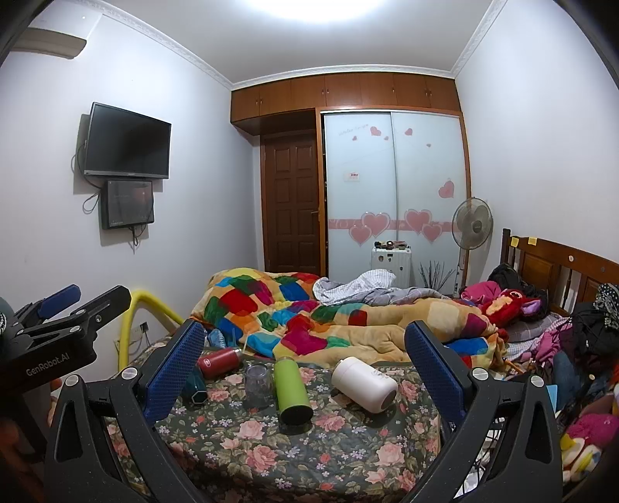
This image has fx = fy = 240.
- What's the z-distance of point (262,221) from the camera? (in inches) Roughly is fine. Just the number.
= 126
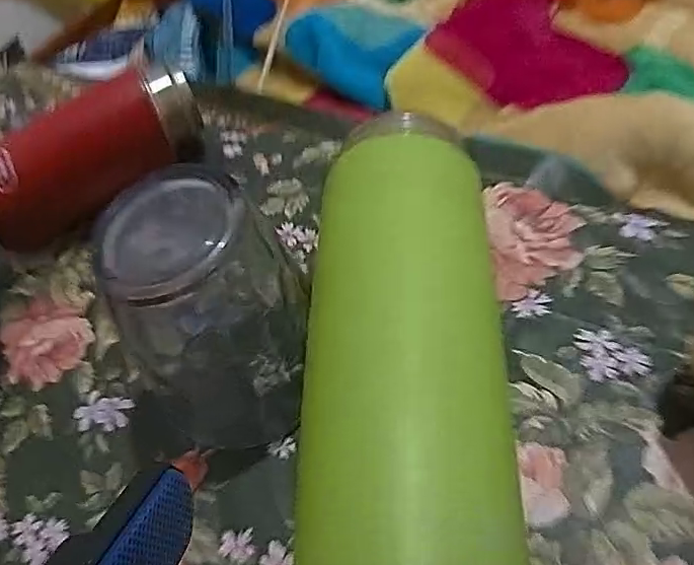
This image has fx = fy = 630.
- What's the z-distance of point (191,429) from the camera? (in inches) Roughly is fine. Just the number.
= 9
